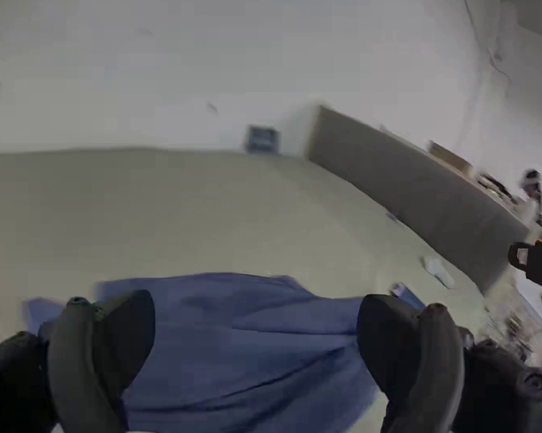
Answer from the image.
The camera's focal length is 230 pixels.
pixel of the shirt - column 248, row 356
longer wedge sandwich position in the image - Not in frame.
